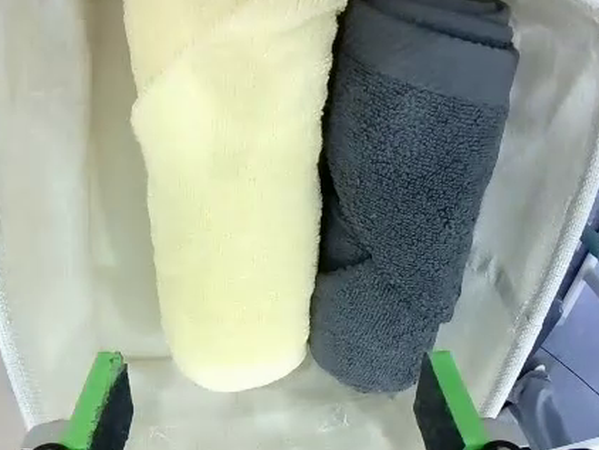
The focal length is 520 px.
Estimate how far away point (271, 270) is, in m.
0.216
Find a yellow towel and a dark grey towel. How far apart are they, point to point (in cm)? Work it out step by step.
Yellow towel: at (230, 26), depth ~ 15.0 cm
Dark grey towel: at (426, 58), depth ~ 16.4 cm
Offset across the image ~ 6.5 cm
Depth offset = 16.4 - 15.0 = 1.4 cm
Distance = sqrt(offset across the image**2 + depth offset**2) = sqrt(6.5**2 + 1.4**2) = 6.6 cm
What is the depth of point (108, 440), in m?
0.116
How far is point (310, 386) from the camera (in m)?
0.332
